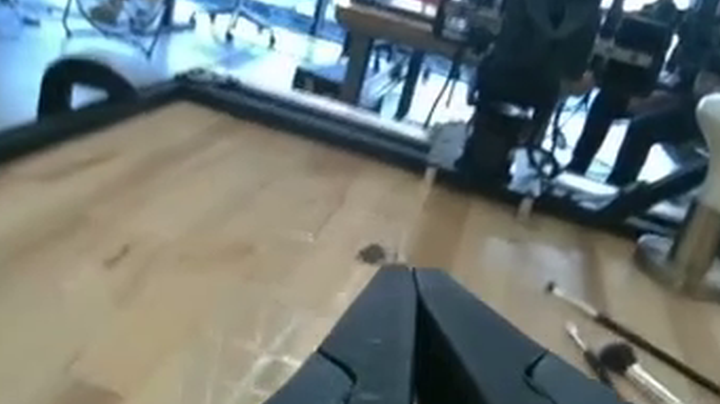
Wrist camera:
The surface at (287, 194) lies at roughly 0.622 metres from the camera.
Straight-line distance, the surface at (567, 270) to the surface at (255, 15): 3.631 metres.
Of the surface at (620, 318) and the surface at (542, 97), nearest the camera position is the surface at (620, 318).
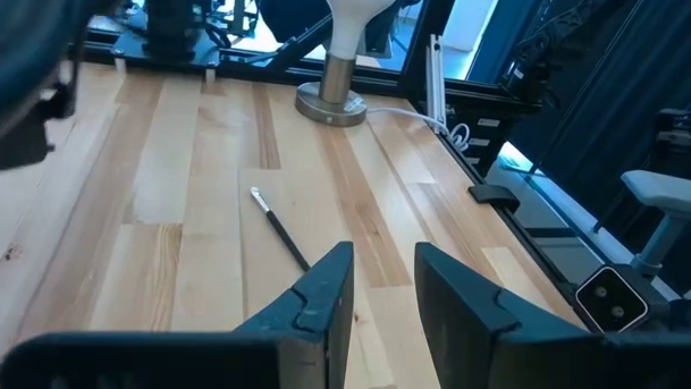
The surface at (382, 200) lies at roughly 0.376 metres from the camera.
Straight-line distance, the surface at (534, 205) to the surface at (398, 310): 1.990 metres.
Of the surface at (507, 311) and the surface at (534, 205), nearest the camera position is the surface at (507, 311).
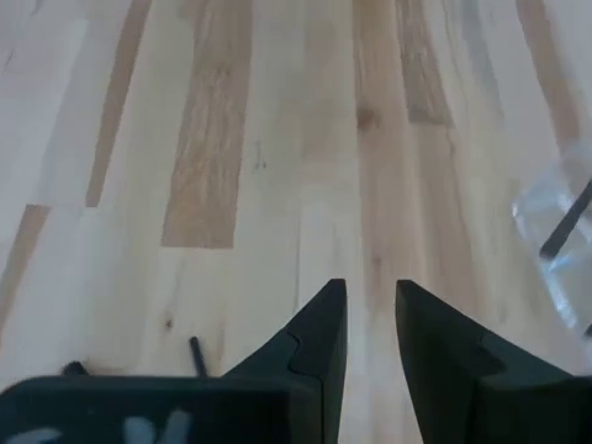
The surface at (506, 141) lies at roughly 0.316 metres from the camera.
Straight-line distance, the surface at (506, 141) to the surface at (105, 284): 0.312 metres.
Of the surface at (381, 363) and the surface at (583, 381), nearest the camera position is the surface at (583, 381).
